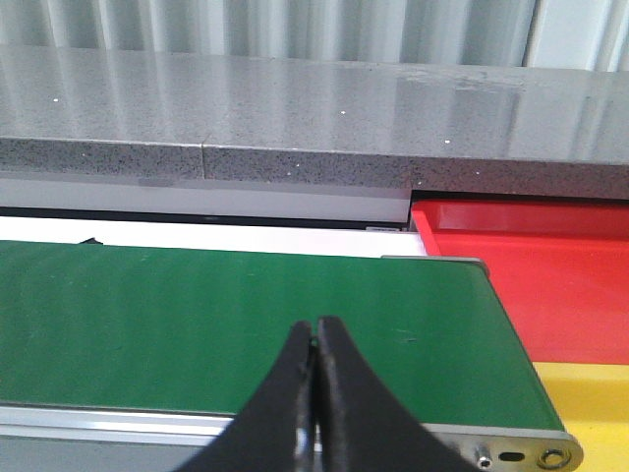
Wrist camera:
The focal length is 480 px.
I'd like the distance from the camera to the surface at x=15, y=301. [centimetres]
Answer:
It's roughly 30.2 centimetres from the lens.
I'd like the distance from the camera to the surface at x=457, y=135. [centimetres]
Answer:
It's roughly 55.7 centimetres from the lens.
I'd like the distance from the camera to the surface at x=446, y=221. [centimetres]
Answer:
It's roughly 53.7 centimetres from the lens.
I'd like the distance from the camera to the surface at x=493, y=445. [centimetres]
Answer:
It's roughly 22.6 centimetres from the lens.
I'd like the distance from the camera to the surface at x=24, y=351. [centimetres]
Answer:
It's roughly 26.4 centimetres from the lens.
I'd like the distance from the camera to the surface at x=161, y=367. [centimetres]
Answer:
It's roughly 25.7 centimetres from the lens.
